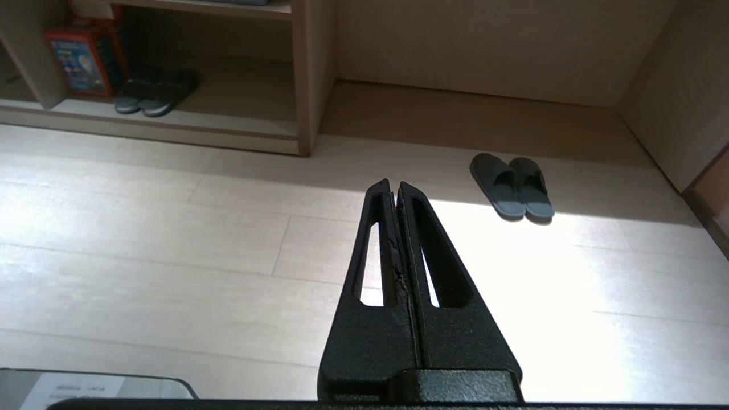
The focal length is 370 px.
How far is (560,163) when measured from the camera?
48.62 inches

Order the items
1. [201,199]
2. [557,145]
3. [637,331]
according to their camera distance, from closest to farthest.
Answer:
1. [637,331]
2. [201,199]
3. [557,145]

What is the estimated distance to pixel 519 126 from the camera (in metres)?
1.381

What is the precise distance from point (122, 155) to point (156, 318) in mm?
610

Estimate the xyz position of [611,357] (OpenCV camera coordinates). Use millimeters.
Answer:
(521, 321, 767)

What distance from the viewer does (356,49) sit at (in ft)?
4.726

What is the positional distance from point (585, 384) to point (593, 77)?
120.0 centimetres

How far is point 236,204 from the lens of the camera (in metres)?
1.008

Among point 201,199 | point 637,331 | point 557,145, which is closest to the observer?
point 637,331

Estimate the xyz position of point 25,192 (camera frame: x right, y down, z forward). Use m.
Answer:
(-0.919, -0.036, 0.983)

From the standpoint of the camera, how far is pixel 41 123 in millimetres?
1164

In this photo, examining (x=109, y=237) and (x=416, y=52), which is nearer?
(x=109, y=237)

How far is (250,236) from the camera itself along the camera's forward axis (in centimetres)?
93.5

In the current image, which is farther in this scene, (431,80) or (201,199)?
(431,80)

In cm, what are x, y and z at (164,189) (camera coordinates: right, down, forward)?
(-56.4, -4.4, 102.6)

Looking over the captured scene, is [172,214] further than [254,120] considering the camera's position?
No

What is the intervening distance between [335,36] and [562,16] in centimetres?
81.5

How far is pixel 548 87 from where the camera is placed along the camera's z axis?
1.476 metres

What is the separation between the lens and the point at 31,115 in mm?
1144

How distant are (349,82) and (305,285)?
979mm

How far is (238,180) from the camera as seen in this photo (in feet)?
3.536

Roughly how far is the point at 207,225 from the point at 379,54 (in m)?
0.941

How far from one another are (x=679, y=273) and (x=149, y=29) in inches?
75.92
